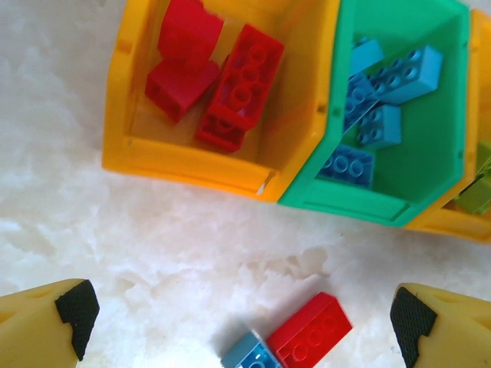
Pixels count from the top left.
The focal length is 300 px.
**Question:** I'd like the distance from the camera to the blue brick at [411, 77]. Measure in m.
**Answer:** 0.235 metres.

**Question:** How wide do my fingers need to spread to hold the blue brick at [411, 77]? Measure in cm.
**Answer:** 3.4 centimetres.

